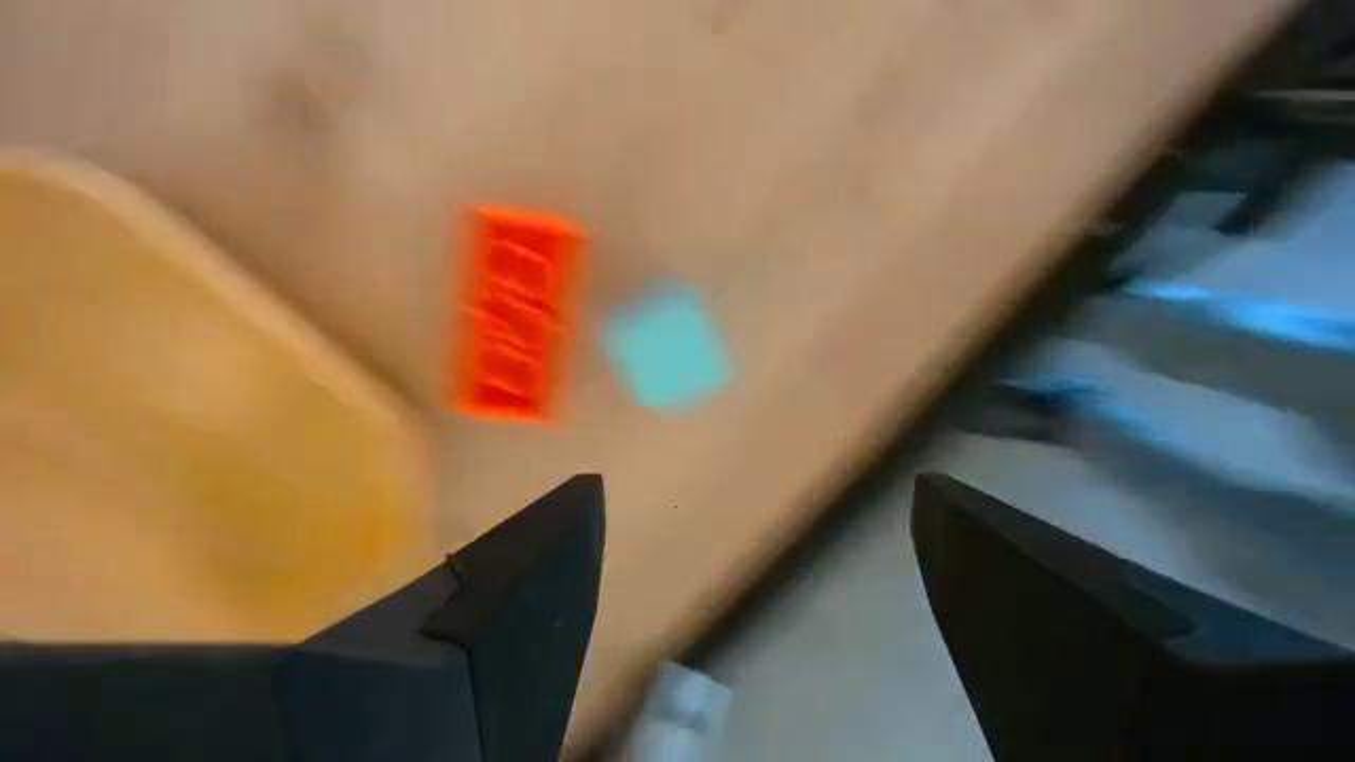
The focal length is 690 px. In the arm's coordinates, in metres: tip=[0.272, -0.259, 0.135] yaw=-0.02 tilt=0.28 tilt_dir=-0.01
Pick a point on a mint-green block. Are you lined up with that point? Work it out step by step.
Mint-green block: at (667, 348)
Going straight down, the gripper lands at: (618, 332)
Error right in the picture ≈ 0.015 m
Error up in the picture ≈ -0.005 m
Picture right, in the arm's axes = (cos(yaw), sin(yaw)) = (cos(-0.02), sin(-0.02)) = (1.000, -0.020)
Picture up, in the arm's axes = (-sin(yaw), cos(yaw)) = (0.020, 1.000)
Move = error right × picture right + error up × picture up = 0.015 × (1.000, -0.020) + (-0.005) × (0.020, 1.000) = (0.015, -0.005) m
New position = tip + move = (0.272, -0.259) + (0.015, -0.005) = (0.287, -0.264) m
Length of the move = √(0.015² + (-0.005)²) = 0.016 m
Lined up (within 0.02 m)? 0.016 < 0.02, so yes
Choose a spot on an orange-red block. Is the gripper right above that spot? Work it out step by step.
Orange-red block: at (515, 312)
Going straight down, the gripper lands at: (618, 332)
Error right in the picture ≈ -0.030 m
Error up in the picture ≈ 0.007 m
Picture right, in the arm's axes = (cos(yaw), sin(yaw)) = (cos(-0.02), sin(-0.02)) = (1.000, -0.020)
Picture up, in the arm's axes = (-sin(yaw), cos(yaw)) = (0.020, 1.000)
Move = error right × picture right + error up × picture up = -0.030 × (1.000, -0.020) + 0.007 × (0.020, 1.000) = (-0.030, 0.008) m
New position = tip + move = (0.272, -0.259) + (-0.030, 0.008) = (0.242, -0.251) m
Length of the move = √((-0.030)² + 0.008²) = 0.031 m
Lined up (within 0.02 m)? 0.031 ≥ 0.02, so no
